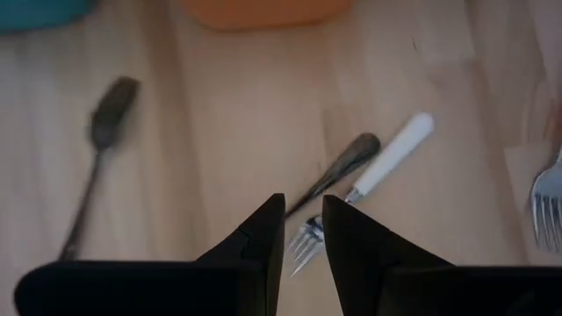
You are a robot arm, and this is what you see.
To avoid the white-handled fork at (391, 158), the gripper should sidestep left.
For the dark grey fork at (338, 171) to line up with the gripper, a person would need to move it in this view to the left.
